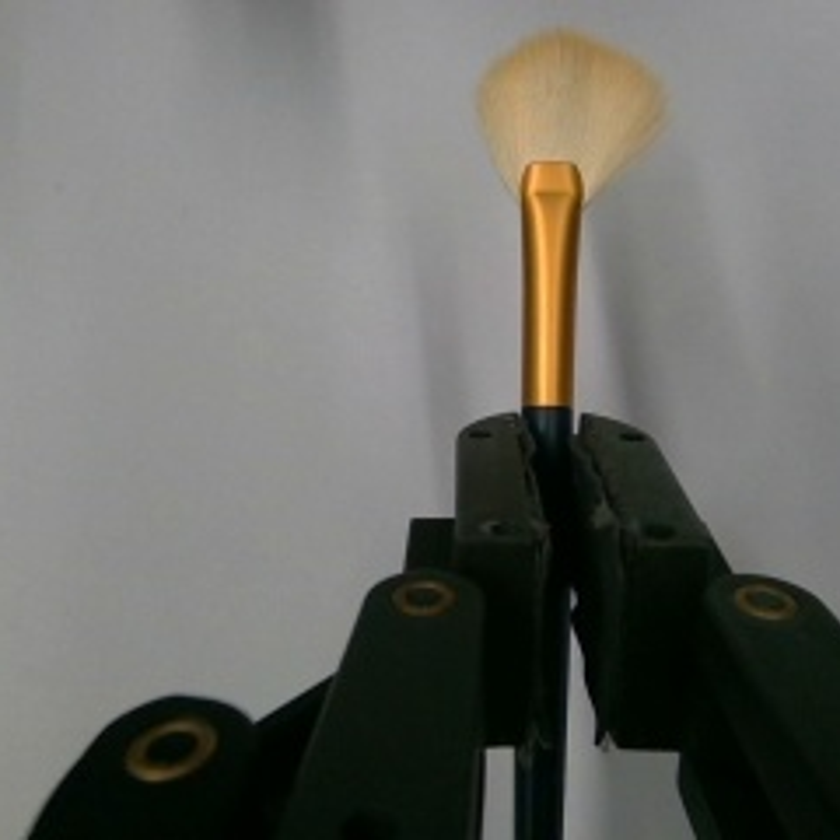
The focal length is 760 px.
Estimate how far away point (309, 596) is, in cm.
14.5
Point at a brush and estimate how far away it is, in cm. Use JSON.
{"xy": [568, 92], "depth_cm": 8.8}
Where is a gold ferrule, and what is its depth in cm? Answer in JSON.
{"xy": [551, 194], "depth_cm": 8.8}
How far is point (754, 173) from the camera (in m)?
0.163
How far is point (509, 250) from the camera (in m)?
0.162
